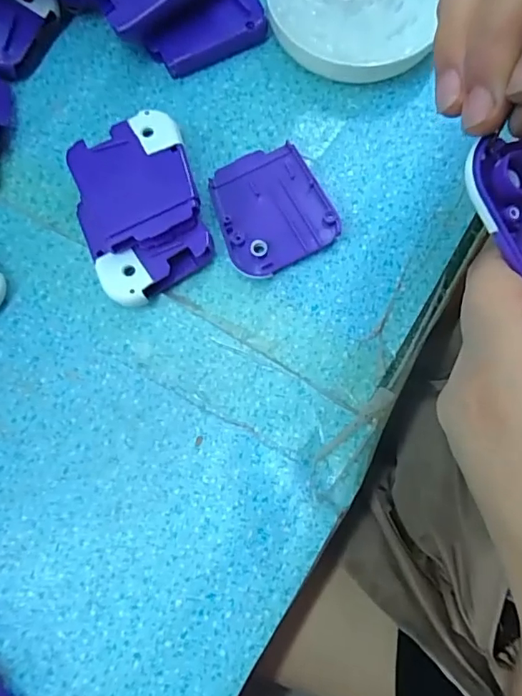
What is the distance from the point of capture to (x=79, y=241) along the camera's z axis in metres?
0.241

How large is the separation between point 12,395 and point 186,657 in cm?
13.3

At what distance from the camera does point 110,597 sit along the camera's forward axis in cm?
20.9

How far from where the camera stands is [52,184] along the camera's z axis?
0.250 metres

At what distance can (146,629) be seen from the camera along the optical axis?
20.6 cm

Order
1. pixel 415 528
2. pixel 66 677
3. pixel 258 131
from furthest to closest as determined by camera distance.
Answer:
pixel 415 528
pixel 258 131
pixel 66 677

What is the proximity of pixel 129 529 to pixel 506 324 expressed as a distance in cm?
16.8

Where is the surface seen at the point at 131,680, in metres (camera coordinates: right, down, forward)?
(-0.052, 0.133, 0.202)

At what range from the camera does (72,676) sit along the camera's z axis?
0.663ft

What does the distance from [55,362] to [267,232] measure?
0.375ft

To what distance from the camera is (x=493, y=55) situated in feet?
0.432

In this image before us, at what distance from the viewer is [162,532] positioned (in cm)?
21.4

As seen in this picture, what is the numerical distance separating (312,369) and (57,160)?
0.536 ft

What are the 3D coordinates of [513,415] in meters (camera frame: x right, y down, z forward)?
(0.061, 0.016, 0.122)

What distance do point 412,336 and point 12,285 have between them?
18.8 cm

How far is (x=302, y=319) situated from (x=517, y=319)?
115 millimetres

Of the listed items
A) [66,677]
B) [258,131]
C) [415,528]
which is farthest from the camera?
[415,528]

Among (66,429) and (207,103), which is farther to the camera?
(207,103)

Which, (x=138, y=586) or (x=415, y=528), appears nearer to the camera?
(x=138, y=586)

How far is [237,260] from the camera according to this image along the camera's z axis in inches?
9.24

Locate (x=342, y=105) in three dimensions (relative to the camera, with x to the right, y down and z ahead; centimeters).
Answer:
(4.1, -12.3, 25.7)

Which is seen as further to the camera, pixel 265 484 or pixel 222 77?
pixel 222 77

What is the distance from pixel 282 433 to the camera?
0.223m
